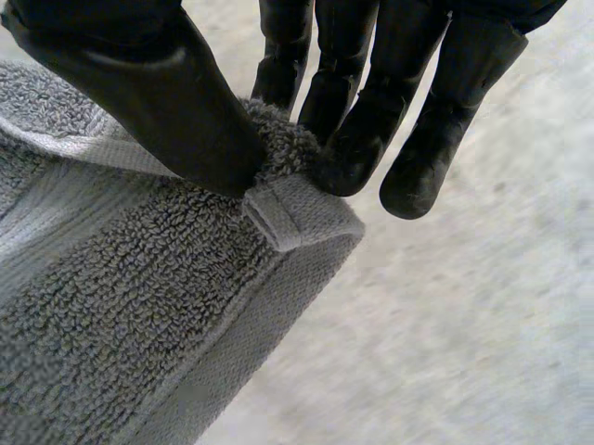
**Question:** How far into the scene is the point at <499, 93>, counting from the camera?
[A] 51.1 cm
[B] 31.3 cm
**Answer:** A

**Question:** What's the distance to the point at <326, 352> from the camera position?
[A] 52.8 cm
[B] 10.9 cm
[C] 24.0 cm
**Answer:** A

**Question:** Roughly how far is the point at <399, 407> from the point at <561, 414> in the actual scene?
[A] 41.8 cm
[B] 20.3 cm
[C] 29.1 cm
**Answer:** B

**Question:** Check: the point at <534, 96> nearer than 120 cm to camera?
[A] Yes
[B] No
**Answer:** A

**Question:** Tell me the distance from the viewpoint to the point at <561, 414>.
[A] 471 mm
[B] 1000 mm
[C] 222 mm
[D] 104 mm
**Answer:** A

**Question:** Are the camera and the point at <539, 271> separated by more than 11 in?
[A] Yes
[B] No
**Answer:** A

